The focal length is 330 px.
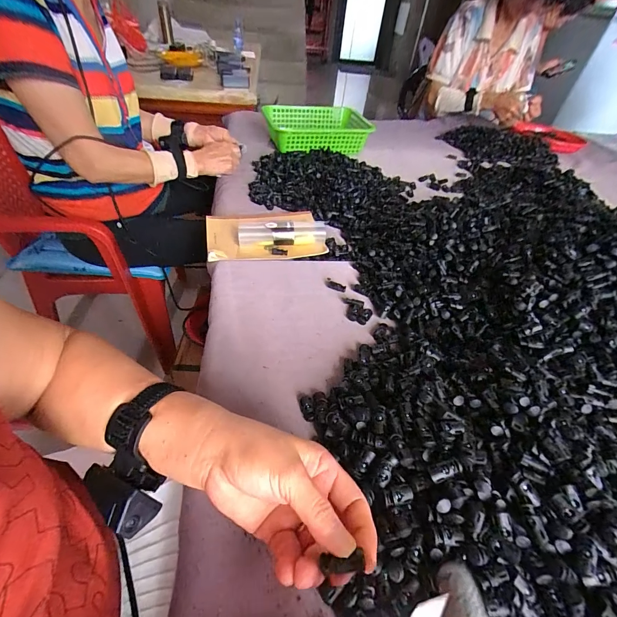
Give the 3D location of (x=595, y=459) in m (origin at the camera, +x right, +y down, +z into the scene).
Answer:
(0.254, 0.134, 0.303)

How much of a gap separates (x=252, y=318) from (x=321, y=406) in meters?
0.163

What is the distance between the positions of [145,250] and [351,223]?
48.7 centimetres

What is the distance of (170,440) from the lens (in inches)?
9.94

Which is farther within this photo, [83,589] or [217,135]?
[217,135]

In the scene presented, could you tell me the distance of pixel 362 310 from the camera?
19.22 inches

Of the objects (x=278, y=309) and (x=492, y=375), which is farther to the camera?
(x=278, y=309)

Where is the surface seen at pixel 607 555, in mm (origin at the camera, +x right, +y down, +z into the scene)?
(233, 192, 267)

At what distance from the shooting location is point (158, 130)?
909 millimetres

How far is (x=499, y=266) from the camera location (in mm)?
483

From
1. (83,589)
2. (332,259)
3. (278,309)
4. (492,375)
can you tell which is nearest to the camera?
(83,589)

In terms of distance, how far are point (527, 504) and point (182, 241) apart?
79.1 centimetres

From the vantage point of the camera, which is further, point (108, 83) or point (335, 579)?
point (108, 83)

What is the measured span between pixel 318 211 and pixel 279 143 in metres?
0.345

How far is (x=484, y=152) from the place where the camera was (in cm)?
109.2

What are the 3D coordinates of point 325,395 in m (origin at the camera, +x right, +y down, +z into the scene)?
(0.019, 0.099, 0.380)

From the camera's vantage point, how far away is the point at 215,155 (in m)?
0.789

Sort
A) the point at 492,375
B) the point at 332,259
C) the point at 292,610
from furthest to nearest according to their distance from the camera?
the point at 332,259, the point at 492,375, the point at 292,610

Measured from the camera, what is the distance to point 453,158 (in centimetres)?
103.1

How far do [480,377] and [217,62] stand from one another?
2.062 meters

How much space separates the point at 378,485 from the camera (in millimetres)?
283

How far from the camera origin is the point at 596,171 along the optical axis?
111.2cm

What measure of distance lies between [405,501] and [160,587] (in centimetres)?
24.2
